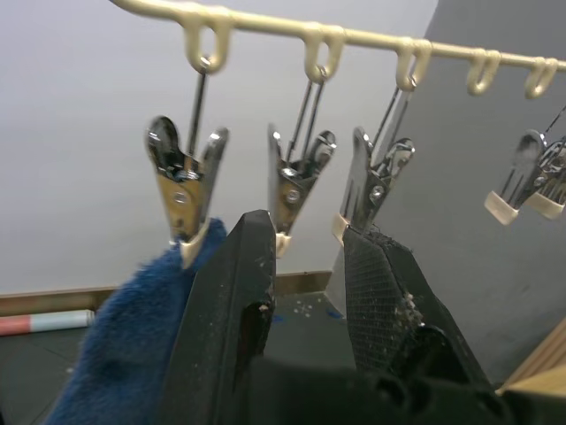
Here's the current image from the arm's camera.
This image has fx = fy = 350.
Q: Is the spot at pixel (387, 241) nearer to the point the photo was taken from than the spot at pixel (248, 300)? Reply YES or NO.
A: NO
Q: Of the spot at pixel (95, 323) and the spot at pixel (269, 236), which is a longer way from the camera?
A: The spot at pixel (95, 323)
Q: What is the depth value of the spot at pixel (197, 276), in centimetres?
A: Approx. 7.5 centimetres
Q: Let me check the distance from the spot at pixel (193, 294) to the spot at pixel (248, 300). I need it in centimetres.
A: Approx. 1.3 centimetres
